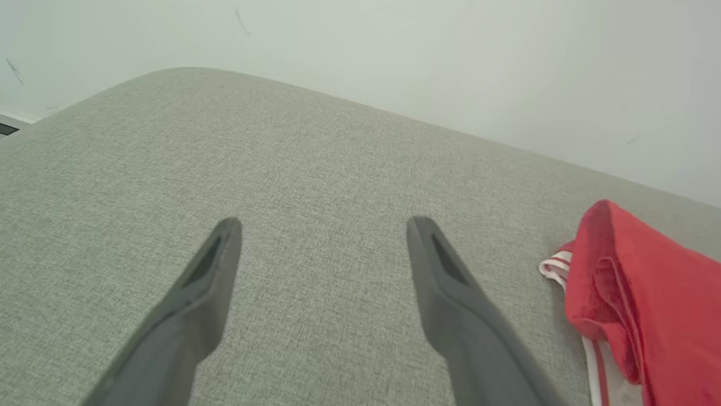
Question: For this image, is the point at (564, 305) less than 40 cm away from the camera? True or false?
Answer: true

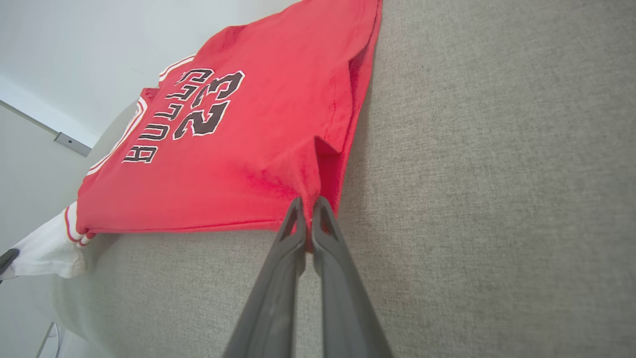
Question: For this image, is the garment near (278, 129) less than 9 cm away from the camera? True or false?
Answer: false

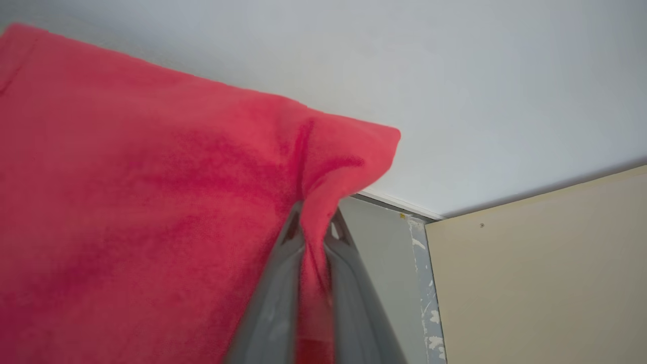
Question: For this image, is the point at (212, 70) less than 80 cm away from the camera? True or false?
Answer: true

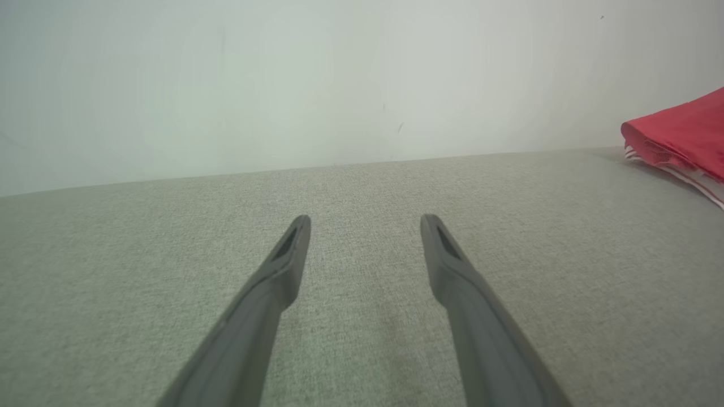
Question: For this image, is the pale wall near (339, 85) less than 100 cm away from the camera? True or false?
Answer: true

